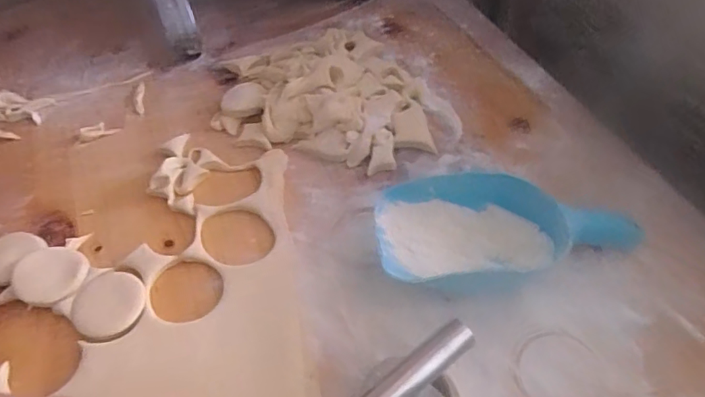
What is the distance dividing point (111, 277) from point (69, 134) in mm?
243

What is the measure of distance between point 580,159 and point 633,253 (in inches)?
5.34

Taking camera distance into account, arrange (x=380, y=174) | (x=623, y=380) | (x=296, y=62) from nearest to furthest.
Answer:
(x=623, y=380)
(x=380, y=174)
(x=296, y=62)

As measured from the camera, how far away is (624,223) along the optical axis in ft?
1.743

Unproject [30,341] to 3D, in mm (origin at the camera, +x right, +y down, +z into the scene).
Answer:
(-316, 140, 520)

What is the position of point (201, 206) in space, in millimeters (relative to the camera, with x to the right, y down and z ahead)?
(-168, 9, 591)

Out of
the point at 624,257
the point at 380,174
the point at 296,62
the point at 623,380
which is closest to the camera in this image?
the point at 623,380

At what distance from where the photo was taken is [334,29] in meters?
0.784

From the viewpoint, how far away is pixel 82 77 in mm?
747

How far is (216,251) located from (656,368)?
430mm

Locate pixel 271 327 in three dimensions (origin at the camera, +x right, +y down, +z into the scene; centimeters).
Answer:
(-7.6, 12.2, 50.1)

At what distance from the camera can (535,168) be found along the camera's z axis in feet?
2.003

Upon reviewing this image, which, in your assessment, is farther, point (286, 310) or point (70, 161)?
point (70, 161)

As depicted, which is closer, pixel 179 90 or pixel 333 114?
pixel 333 114

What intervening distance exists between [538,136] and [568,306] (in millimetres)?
233

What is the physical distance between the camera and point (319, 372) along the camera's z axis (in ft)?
1.549

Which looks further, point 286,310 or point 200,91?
point 200,91

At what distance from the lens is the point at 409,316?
1.639ft

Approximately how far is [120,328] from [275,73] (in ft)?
1.214

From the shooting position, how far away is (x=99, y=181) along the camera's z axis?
2.103 feet

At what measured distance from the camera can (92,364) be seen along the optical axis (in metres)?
0.482

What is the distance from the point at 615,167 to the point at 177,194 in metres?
0.509

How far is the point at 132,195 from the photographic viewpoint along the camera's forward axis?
626 mm
